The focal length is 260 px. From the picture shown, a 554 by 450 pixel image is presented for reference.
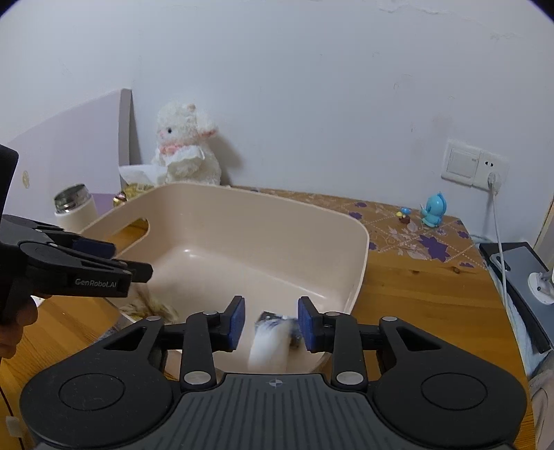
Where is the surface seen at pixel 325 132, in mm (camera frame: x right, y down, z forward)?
(101, -225, 489)

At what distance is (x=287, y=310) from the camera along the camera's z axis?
29.7 cm

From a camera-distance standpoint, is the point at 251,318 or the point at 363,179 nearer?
the point at 251,318

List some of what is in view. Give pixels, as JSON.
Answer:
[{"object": "blurred white packet", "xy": [272, 345]}]

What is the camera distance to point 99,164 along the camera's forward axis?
57.0 centimetres

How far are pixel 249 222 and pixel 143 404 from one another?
28.2 cm

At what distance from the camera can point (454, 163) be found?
43.6 cm

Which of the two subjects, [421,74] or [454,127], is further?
[454,127]

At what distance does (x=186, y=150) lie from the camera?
1.527 ft

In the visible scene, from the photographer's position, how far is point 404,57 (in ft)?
1.16

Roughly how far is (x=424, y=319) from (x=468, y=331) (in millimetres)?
69

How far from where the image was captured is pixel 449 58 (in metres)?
0.32

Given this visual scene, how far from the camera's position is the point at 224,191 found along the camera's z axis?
313 mm

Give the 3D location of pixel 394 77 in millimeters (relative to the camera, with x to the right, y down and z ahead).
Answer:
(226, -318, 384)

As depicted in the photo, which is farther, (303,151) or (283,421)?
(303,151)

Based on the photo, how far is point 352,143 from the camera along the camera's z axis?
0.49 meters

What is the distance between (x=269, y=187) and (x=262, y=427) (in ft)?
1.89

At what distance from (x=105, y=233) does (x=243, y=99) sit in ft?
1.29
